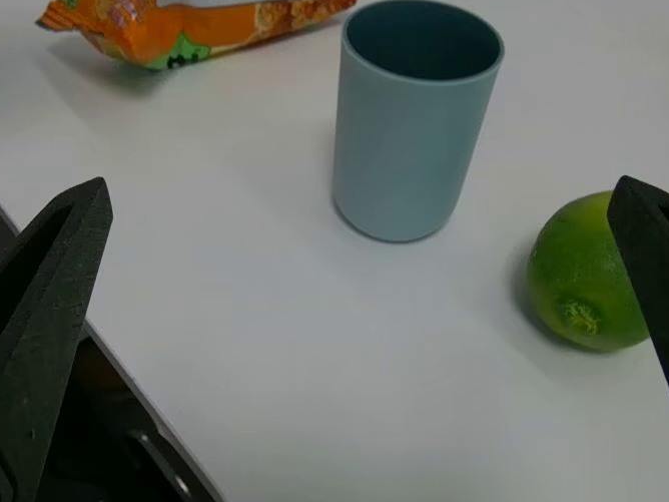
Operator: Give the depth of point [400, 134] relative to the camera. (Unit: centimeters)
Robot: 28.4 centimeters
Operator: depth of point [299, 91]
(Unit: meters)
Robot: 0.433 meters
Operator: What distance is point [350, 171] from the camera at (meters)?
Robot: 0.321 meters
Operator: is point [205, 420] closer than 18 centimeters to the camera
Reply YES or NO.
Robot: NO
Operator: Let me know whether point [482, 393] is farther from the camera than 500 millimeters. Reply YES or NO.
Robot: NO
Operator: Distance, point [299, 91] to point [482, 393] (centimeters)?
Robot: 23.7 centimeters
